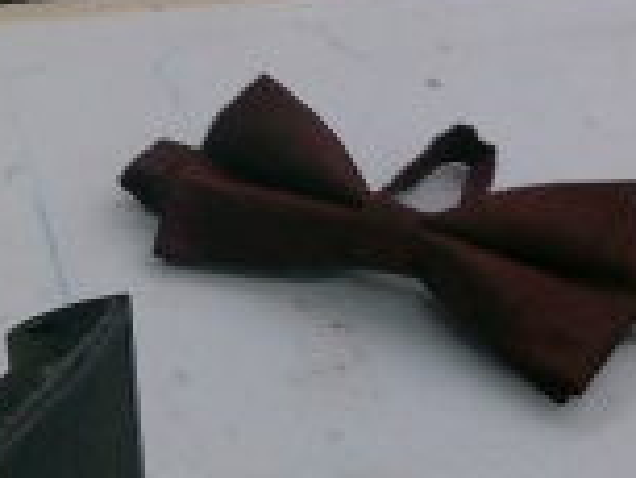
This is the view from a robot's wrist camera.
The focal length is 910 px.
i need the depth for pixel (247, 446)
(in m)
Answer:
roughly 0.189 m
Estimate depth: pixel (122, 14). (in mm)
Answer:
roughly 378 mm
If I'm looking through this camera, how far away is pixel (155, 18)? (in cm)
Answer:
roughly 37.4 cm
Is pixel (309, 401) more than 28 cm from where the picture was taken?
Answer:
no
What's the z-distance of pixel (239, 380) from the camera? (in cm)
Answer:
roughly 20.5 cm
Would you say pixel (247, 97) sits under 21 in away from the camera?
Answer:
yes
